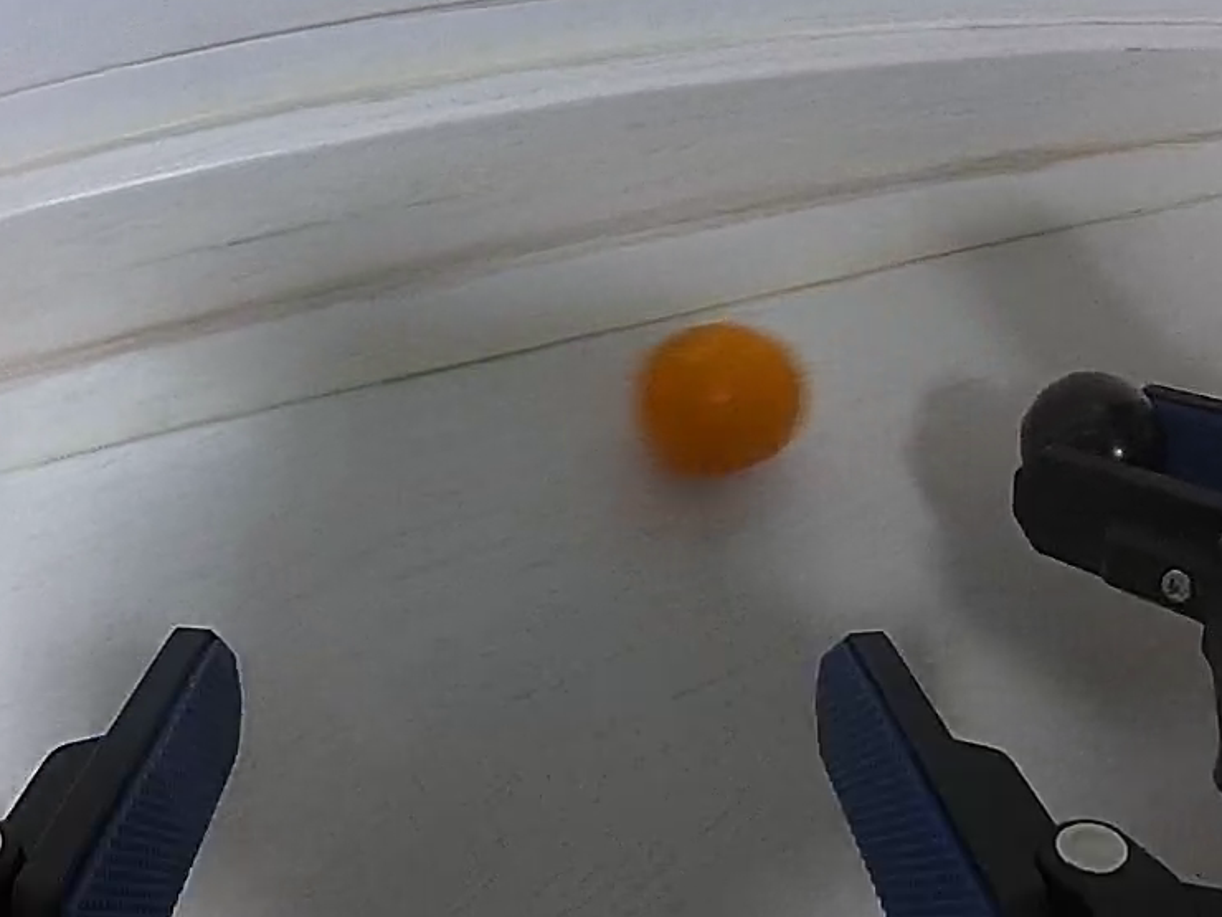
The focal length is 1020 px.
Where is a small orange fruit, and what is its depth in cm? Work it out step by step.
Location: (719, 399)
Edge pixels: (635, 409), (802, 388)
Size in the image = √((802 - 635)² + (409 - 388)²) = 168 px
True size ≈ 3.3 cm
Depth = focal length · true size / size in the image = 1020 · 3.3 / 168 = 20.0 cm
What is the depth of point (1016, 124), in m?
0.27
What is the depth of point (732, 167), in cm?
24.6
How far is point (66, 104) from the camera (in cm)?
18.6
